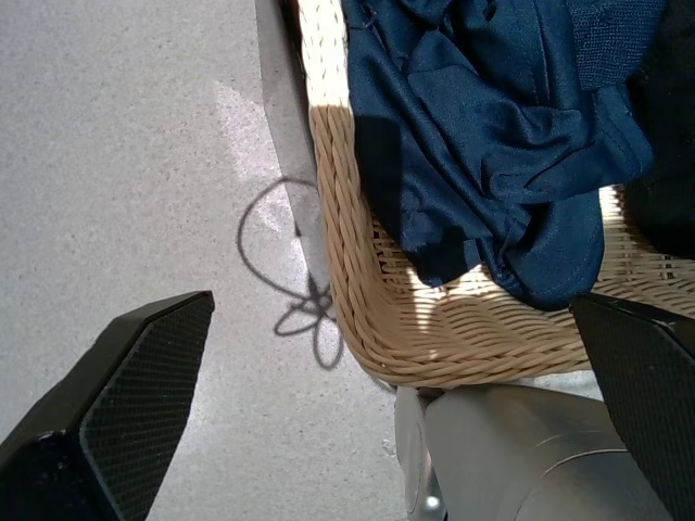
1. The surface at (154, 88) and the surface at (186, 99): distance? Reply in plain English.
Roughly 46 mm.
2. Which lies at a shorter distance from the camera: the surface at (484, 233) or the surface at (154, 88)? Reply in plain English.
The surface at (484, 233) is nearer the lens.
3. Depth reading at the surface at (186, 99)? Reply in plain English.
I'd say 582 mm.
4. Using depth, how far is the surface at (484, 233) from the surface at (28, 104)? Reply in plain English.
Roughly 657 mm.
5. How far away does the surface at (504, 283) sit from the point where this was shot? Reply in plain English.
238 mm.
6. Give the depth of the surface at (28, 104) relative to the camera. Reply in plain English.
The surface at (28, 104) sits about 585 mm away.
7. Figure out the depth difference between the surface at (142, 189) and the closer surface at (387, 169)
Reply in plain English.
It's 376 mm deeper.
